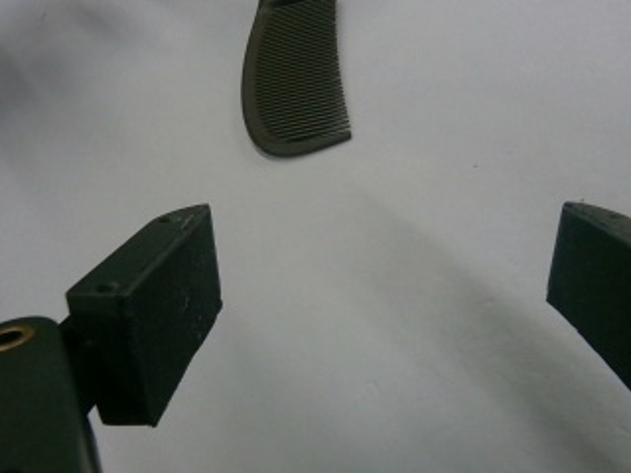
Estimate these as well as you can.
What's the camera's distance to point x=71, y=272, in cm?
Answer: 21.1
What's the camera's distance to point x=535, y=428, in cm?
Answer: 11.2
What's the camera's distance to point x=618, y=225, in cm?
Answer: 7.7
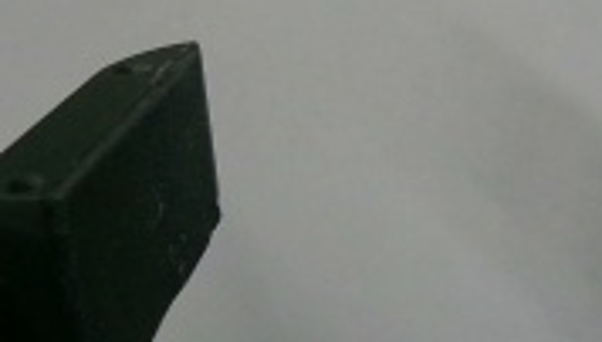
What's the camera's distance to point x=109, y=160, in cm?
Answer: 8.1
What's the camera's distance to point x=312, y=154, in cm?
Answer: 17.5
What's the camera's distance to point x=329, y=275, in cm?
Answer: 16.0
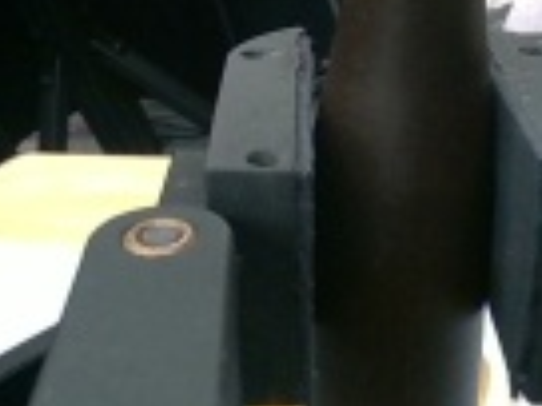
What's the camera's distance to point x=61, y=65, in cm?
Answer: 147.0
What's the camera's distance to point x=368, y=133, in cm?
Answer: 9.2
What's the camera's distance to point x=412, y=208, in cm?
Answer: 9.2
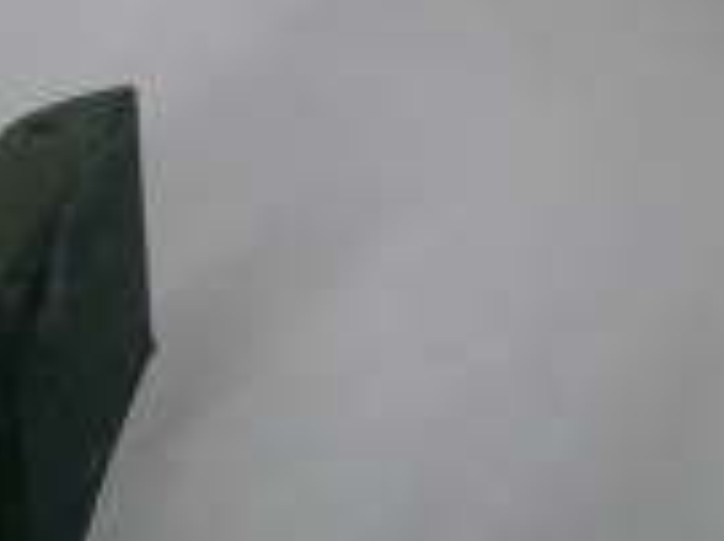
What's the camera's distance to point x=710, y=179, in cm?
Answer: 18.2
What's the camera's distance to point x=351, y=302, in cm?
Answer: 15.6
What's the camera's distance to point x=56, y=500, in cm?
Answer: 7.9
